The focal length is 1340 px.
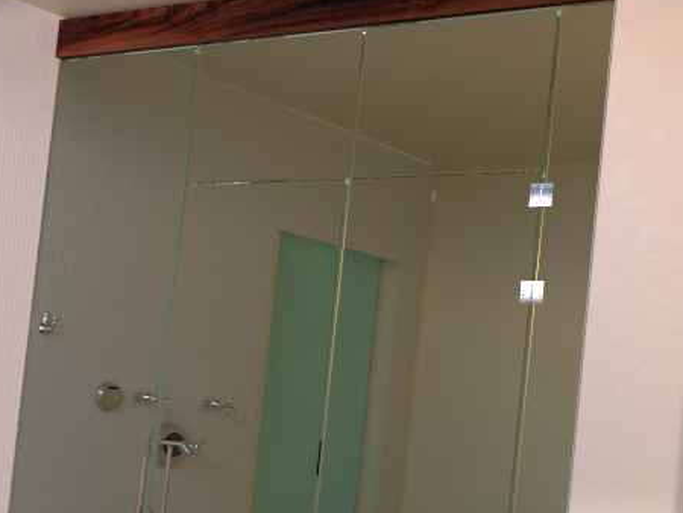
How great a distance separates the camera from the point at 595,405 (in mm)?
2410

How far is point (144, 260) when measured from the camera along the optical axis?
4.67 metres

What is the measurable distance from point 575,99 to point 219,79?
1.36 meters

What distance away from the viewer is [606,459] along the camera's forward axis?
2377 mm

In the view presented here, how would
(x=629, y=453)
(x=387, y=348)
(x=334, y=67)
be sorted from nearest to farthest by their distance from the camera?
(x=629, y=453)
(x=387, y=348)
(x=334, y=67)

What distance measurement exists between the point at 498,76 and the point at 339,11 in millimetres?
646

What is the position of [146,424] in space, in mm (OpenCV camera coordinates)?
(-642, 558, 4534)

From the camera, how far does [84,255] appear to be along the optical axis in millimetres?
4850

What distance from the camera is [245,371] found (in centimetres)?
432

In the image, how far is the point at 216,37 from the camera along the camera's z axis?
464cm

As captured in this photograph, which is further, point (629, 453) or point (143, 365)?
point (143, 365)

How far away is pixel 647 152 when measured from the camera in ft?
8.03

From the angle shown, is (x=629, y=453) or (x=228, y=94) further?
(x=228, y=94)

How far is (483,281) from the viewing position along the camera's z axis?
3.84 m

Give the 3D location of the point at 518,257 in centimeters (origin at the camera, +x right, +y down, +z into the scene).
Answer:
(50, 0, 378)

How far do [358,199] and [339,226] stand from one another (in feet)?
0.35

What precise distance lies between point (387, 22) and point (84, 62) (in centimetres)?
132

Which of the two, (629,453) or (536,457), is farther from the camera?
(536,457)

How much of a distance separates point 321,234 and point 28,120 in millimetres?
1344

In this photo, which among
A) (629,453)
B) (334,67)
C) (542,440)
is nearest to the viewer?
(629,453)

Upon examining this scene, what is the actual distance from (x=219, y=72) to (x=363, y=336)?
3.66ft

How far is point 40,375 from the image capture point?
16.0 feet

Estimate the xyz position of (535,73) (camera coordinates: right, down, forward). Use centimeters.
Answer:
(55, -52, 388)
